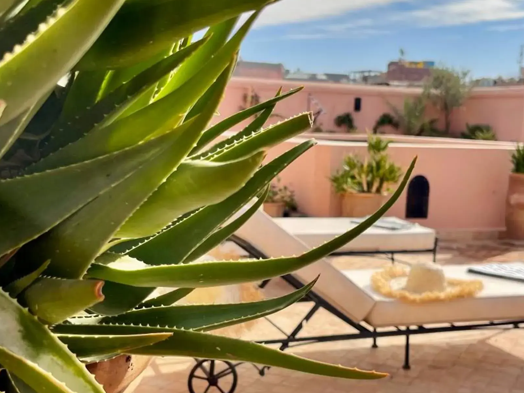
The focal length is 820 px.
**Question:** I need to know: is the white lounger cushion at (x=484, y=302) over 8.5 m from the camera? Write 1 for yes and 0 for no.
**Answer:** 0

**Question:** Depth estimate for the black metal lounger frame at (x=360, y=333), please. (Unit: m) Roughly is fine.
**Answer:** 3.8 m

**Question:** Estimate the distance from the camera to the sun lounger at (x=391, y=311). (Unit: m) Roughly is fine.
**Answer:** 3.8 m

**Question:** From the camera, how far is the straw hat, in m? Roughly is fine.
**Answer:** 3.9 m

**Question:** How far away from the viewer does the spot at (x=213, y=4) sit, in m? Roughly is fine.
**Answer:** 1.3 m

